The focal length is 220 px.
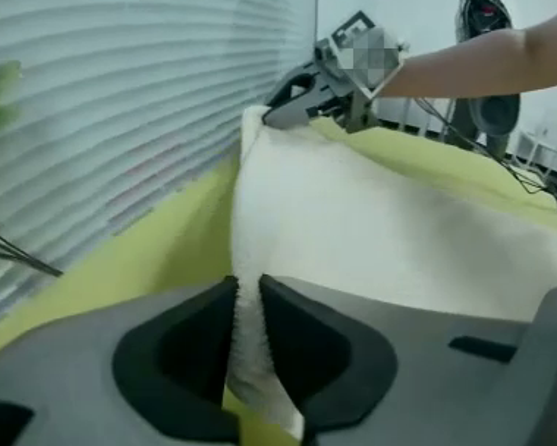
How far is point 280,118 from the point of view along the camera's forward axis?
0.891 feet

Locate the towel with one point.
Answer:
[380,217]

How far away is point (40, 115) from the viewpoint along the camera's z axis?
0.101 metres

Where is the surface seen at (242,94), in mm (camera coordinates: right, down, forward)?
(-59, -224, 340)

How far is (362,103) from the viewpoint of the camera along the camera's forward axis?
246 millimetres

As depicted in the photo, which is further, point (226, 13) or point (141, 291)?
point (226, 13)

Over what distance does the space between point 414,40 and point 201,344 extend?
272.0cm

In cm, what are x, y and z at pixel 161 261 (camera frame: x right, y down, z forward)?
(-10.2, 3.9, 18.5)

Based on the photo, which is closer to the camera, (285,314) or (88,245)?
(285,314)

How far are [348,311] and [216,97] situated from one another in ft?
1.058

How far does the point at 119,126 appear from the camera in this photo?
0.176 m

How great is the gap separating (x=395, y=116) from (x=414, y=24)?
990mm

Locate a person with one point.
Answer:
(485, 25)

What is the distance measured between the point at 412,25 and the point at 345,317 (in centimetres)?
273.4

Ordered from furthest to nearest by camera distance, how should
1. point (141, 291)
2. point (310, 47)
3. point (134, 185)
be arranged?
1. point (310, 47)
2. point (134, 185)
3. point (141, 291)

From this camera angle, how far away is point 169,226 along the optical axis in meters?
0.214

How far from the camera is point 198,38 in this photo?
0.675 feet

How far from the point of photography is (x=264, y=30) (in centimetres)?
30.7

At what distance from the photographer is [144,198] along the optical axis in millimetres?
243
